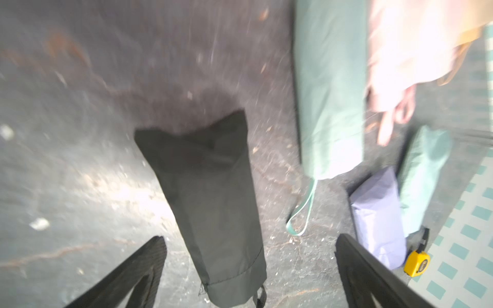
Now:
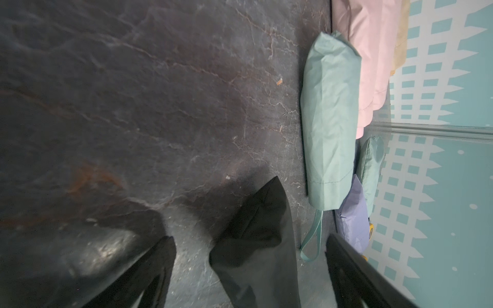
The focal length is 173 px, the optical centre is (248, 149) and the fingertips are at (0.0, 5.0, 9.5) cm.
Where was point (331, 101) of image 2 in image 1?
[320, 35]
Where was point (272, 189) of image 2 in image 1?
[230, 117]
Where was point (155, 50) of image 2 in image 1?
out of view
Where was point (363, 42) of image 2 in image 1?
out of view
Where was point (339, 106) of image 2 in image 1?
[330, 41]
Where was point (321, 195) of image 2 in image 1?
[311, 158]
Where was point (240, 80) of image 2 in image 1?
[210, 0]
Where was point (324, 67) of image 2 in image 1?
out of view
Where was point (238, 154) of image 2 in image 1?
[202, 76]
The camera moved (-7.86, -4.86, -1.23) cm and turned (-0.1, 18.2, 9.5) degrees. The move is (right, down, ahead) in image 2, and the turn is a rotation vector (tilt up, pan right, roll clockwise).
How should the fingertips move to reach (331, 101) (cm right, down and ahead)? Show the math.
In image 1: (320, 35)
Lens distortion: small
Corrected for the turn = (320, 35) rotated by (0.1, -18.2, -9.5) degrees = (243, 36)
Shift in x = 243 - 331 = -88 px
Pixels from centre = 243 - 248 = -5 px
Depth = (focal length * move right - pixels from centre * move ahead) / shift = (173 * (-7.86) - (-5) * (-1.23)) / (-88) = (-1359.78 - 6.15) / (-88) = -1365.93 / (-88) = 15.5 cm
Right of the camera: about 7.5 cm
Down from the camera: about -4.1 cm
Offset = (right, down, depth) - fingertips = (7.5, -4.1, 15.5) - (0.0, 5.0, 9.5) = (7.5, -9.1, 6.0) cm
Between the fingers? no
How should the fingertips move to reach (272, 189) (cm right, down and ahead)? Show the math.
In image 1: (230, 117)
Lens distortion: small
Corrected for the turn = (230, 117) rotated by (0.1, -18.2, -9.5) degrees = (165, 122)
Shift in x = 165 - 272 = -107 px
Pixels from centre = 165 - 248 = -83 px
Depth = (focal length * move right - pixels from centre * move ahead) / shift = (173 * (-7.86) - (-83) * (-1.23)) / (-107) = (-1359.78 - 102.09) / (-107) = -1461.87 / (-107) = 13.7 cm
Right of the camera = (x - centre x) * depth / focal length = (272 - 248) * 13.7 / 173 = 1.9 cm
Down from the camera = (y - centre y) * depth / focal length = (189 - 149) * 13.7 / 173 = 3.2 cm
Offset = (right, down, depth) - fingertips = (1.9, 3.2, 13.7) - (0.0, 5.0, 9.5) = (1.9, -1.8, 4.2) cm
Between the fingers? no
